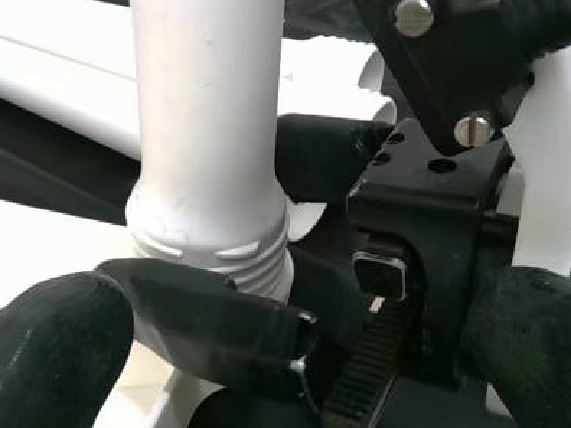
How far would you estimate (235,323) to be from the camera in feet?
0.389

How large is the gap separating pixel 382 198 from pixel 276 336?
0.041 metres

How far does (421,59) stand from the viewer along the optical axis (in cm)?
10.5

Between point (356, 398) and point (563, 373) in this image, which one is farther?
point (356, 398)

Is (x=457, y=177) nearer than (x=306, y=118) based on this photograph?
Yes

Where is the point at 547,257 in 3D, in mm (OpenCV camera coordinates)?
(51, 9, 117)

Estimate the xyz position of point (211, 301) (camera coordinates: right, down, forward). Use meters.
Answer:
(-0.016, 0.019, 0.122)

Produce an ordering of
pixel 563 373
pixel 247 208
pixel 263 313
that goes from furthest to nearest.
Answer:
1. pixel 247 208
2. pixel 263 313
3. pixel 563 373

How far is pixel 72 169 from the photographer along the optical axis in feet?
0.970

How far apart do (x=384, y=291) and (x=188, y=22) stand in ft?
0.255

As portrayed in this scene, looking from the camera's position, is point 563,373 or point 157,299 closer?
point 563,373

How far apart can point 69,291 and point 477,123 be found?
0.076 metres

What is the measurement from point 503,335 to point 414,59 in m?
0.050

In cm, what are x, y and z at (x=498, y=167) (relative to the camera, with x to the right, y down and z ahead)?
(4.6, -1.0, 13.1)

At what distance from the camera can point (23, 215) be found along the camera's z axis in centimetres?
22.3

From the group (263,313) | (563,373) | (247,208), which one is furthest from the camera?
(247,208)

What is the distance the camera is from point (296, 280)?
0.241m

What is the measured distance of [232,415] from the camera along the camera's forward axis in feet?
0.609

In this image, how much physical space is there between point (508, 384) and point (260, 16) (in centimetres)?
9.8

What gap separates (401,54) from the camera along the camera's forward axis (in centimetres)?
11.0

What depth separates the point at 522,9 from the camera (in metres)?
0.092

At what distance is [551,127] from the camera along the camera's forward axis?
0.106 metres

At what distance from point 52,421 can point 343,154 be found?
0.127 m
